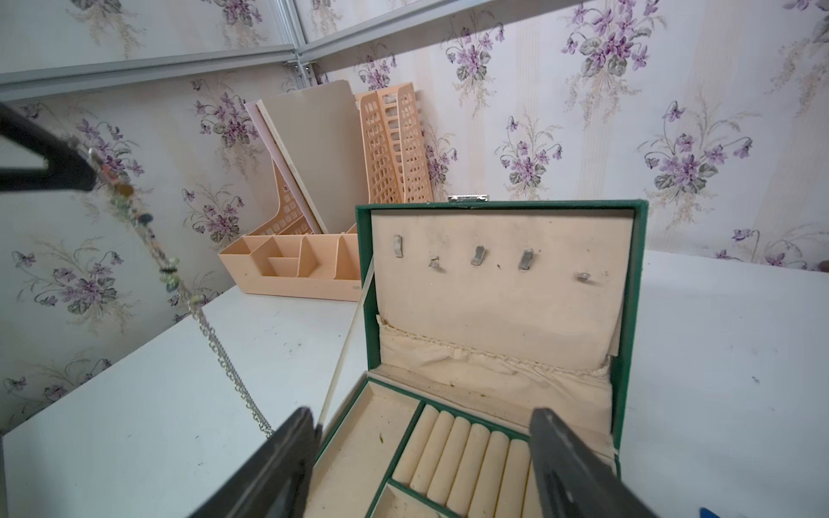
gripper to the box at (499, 333): go left or go right? right
Would the hand remain short of the box at (499, 333) following a 6 cm forward move along its axis? (yes/no) yes
